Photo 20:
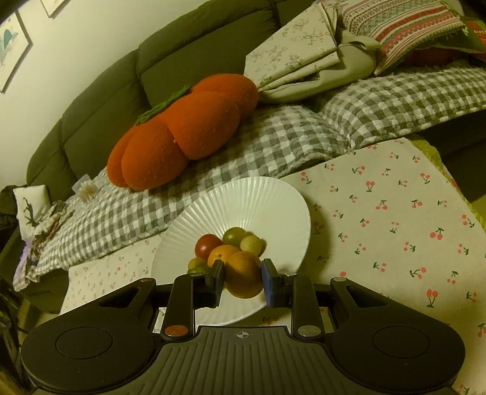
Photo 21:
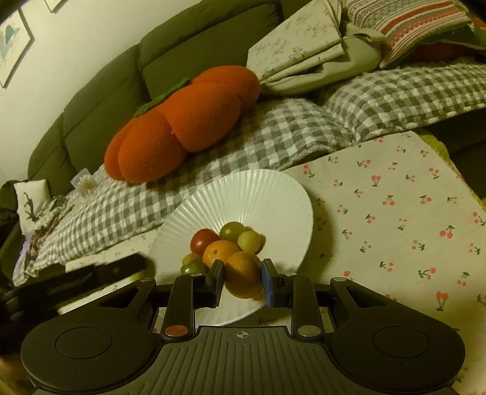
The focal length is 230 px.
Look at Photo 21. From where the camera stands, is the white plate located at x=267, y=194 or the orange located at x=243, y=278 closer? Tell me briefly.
Should be the orange.

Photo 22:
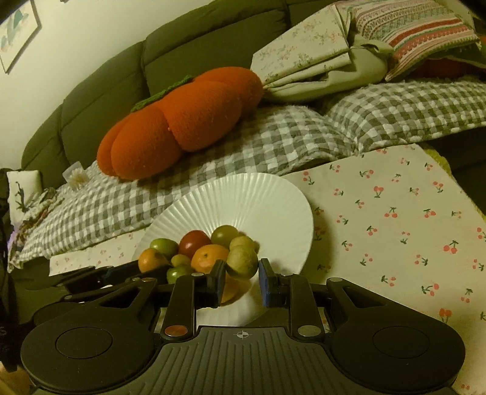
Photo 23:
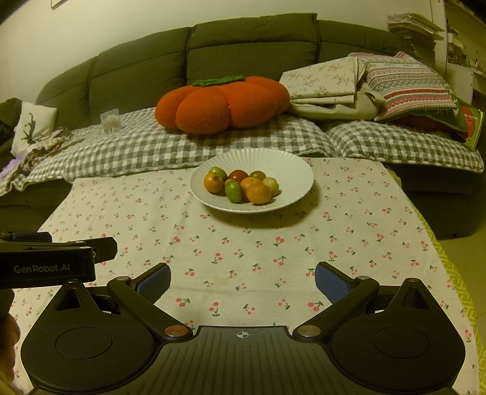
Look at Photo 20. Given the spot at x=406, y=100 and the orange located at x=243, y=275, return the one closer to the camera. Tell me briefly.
the orange located at x=243, y=275

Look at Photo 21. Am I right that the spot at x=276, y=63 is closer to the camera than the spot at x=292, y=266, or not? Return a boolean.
false

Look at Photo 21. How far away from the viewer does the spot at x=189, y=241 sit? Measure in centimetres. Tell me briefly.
Approximately 29.7 centimetres.

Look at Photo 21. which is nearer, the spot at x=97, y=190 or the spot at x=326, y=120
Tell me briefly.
The spot at x=326, y=120 sits closer.

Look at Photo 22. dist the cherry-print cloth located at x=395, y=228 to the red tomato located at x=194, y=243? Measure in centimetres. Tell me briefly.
Estimated: 21.2 centimetres.

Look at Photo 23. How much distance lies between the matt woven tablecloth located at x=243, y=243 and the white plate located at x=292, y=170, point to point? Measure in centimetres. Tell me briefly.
I get 18.0 centimetres.

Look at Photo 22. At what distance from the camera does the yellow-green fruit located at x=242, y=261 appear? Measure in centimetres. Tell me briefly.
That's 13.6 centimetres.

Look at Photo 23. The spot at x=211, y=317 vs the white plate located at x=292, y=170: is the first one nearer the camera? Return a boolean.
true

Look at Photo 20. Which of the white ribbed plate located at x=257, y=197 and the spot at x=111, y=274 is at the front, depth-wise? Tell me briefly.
The white ribbed plate located at x=257, y=197, by the look of it.

